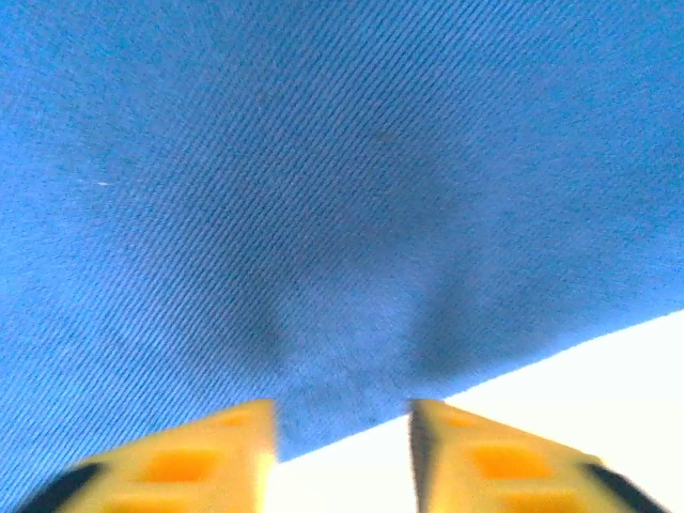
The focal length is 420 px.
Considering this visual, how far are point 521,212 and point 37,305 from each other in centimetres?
11.1

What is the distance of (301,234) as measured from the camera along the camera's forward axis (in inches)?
3.63

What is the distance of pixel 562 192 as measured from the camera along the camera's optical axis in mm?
93

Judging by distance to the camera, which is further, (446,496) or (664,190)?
(664,190)

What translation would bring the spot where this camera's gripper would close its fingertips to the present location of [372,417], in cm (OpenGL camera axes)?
(0.7, -0.6, -1.9)

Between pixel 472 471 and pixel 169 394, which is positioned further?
pixel 169 394

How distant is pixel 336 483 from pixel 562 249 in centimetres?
9.1

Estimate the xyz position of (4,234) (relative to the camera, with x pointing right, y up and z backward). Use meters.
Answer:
(-0.070, 0.006, -0.086)

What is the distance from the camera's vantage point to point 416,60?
0.261ft

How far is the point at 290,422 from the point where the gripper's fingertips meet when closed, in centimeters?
2.4

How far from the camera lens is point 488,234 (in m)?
0.096

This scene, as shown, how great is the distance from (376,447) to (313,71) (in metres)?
0.099

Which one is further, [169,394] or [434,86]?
[169,394]

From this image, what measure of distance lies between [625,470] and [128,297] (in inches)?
6.06

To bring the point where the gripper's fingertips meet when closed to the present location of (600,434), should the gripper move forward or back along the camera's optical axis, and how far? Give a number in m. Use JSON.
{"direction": "forward", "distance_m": 0.031}

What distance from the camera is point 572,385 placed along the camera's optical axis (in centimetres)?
11.5

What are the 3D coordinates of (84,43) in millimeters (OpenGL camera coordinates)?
(-46, 39, -74)

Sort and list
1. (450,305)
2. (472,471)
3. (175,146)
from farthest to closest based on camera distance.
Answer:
(450,305)
(175,146)
(472,471)

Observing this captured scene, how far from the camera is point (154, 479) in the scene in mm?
67

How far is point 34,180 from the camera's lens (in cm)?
8.3

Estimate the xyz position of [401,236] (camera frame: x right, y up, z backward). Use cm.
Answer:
(1.3, 0.5, -9.4)

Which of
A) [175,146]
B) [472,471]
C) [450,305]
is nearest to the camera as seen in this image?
[472,471]

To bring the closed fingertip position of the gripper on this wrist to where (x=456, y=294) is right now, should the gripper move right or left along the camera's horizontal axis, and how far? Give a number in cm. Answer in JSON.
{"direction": "right", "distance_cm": 2.7}

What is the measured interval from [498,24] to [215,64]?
0.053 meters

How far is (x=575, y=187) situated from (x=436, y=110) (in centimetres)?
3.7

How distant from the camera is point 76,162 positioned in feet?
0.269

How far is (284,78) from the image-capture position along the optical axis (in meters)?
0.079
